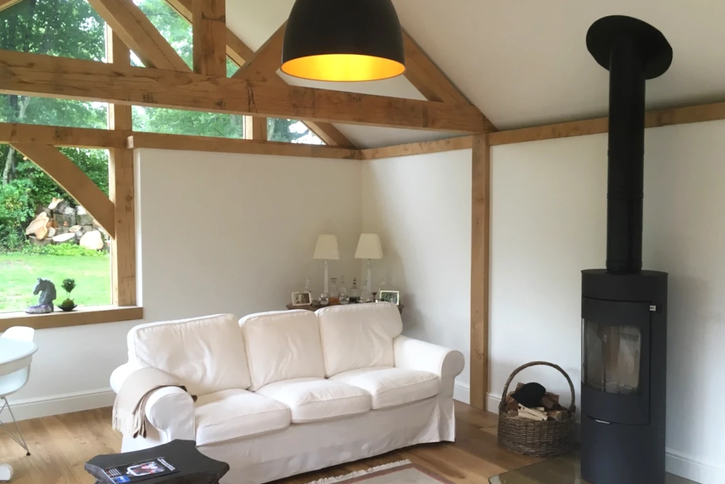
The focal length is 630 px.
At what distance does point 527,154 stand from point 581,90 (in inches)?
27.2

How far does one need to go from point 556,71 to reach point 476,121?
2.92 ft

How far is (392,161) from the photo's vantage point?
231 inches

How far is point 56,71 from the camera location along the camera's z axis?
125 inches

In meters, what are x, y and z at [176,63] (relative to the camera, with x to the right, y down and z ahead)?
(-1.47, -1.41, 4.96)

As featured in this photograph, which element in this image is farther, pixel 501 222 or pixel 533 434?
pixel 501 222

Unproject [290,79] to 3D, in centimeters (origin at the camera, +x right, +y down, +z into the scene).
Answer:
(-64, -145, 562)

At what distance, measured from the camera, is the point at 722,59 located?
10.7 ft

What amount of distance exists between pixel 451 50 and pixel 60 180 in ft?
10.0

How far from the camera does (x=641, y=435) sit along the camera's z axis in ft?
11.2

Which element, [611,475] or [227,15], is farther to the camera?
[227,15]

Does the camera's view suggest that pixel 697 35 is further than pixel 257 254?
No

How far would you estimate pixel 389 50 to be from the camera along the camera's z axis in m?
2.04

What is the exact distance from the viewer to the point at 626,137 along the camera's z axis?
342 centimetres

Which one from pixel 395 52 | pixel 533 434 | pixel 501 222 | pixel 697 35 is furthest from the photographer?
pixel 501 222

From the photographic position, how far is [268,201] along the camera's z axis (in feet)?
18.6

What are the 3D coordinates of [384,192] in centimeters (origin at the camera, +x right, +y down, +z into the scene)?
(21, -47, 600)

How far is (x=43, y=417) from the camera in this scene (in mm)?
4609

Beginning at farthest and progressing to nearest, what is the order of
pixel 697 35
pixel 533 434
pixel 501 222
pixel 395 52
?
1. pixel 501 222
2. pixel 533 434
3. pixel 697 35
4. pixel 395 52

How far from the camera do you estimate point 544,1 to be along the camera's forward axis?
353 centimetres

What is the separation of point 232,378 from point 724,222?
296 centimetres

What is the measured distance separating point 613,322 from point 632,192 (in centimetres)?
71

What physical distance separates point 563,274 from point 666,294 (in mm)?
908
